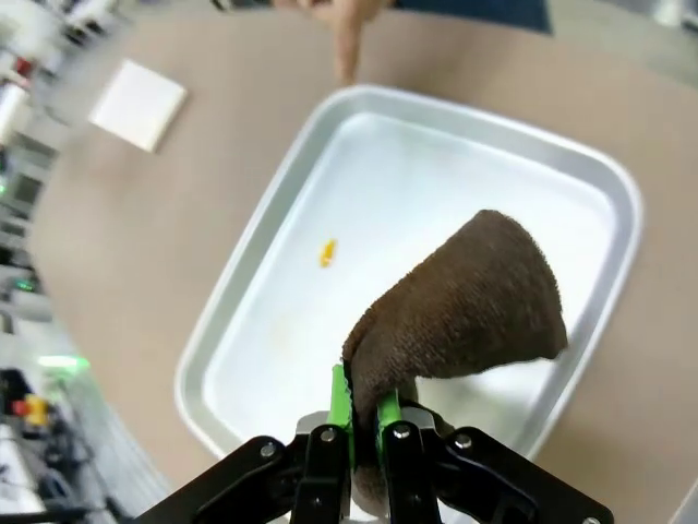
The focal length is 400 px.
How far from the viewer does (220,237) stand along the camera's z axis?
1.355 ft

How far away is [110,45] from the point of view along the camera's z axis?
9.301 ft

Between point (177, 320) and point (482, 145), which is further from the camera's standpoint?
point (177, 320)

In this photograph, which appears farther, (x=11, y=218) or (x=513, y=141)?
(x=11, y=218)

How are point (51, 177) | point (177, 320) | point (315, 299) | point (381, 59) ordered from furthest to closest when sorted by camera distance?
1. point (51, 177)
2. point (177, 320)
3. point (381, 59)
4. point (315, 299)

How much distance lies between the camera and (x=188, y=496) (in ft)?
0.253

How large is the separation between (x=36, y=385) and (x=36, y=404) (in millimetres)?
62

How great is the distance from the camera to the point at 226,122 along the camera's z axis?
46.0 cm

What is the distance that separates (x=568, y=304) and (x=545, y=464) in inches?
4.52

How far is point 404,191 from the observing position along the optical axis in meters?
0.329

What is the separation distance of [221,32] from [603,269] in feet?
2.009

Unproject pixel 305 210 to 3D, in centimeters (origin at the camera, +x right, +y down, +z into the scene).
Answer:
(-4.1, -5.6, 36.8)

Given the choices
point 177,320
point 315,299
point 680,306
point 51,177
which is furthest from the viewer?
point 51,177

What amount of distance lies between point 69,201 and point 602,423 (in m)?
0.872

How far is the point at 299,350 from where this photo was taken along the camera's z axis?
337 millimetres

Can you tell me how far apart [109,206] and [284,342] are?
0.415m

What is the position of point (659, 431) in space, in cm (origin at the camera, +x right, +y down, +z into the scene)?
(21.3, 11.1, 19.9)

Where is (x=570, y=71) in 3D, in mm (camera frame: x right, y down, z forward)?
(194, -174, 283)

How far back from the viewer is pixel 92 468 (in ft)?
2.104

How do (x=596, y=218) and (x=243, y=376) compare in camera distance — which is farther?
(x=243, y=376)

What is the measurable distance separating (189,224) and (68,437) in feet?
2.198

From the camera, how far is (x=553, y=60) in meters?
0.292

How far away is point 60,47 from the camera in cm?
342.1
